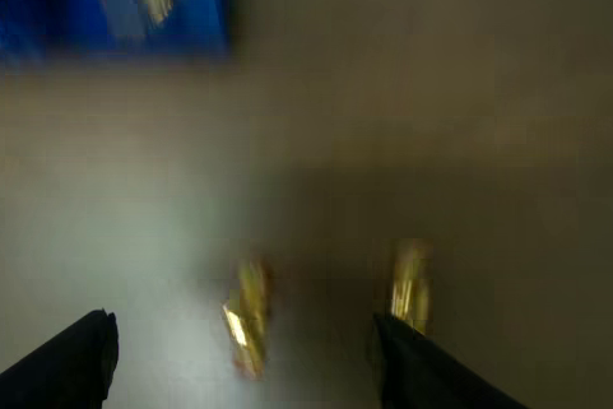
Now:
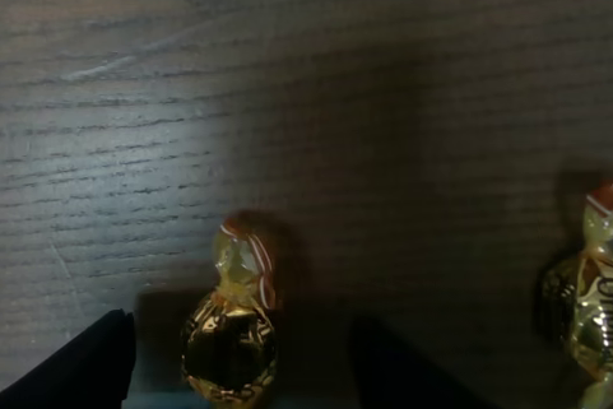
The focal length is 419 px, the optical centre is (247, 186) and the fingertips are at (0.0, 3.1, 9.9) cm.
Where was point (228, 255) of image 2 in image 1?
[247, 272]
